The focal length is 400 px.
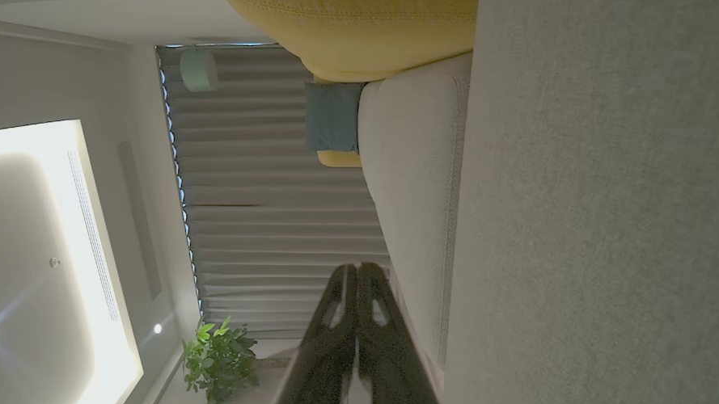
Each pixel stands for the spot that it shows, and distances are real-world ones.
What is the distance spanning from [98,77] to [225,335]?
7.903 feet

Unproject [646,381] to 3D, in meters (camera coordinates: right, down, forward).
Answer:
(0.115, 0.071, 0.151)

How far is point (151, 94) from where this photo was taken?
367.6 centimetres

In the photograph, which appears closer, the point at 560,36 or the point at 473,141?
the point at 560,36

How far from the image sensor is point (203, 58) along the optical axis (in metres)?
3.139

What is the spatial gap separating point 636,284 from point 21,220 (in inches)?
124.14

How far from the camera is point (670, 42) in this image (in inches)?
5.80

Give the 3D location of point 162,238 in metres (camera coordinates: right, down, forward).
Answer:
(-1.996, 0.374, 3.990)

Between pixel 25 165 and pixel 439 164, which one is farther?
pixel 25 165

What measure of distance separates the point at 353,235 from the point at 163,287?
205.8 centimetres

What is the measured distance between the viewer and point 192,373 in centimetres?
343.9

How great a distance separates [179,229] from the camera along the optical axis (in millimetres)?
3977

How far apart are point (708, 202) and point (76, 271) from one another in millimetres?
3551

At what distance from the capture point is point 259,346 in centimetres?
415.9

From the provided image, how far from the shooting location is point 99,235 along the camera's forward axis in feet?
9.763

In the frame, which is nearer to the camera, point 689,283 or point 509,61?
point 689,283

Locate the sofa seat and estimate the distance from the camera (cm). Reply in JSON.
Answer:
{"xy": [644, 244], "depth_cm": 15.5}

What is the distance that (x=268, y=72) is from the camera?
3687 millimetres
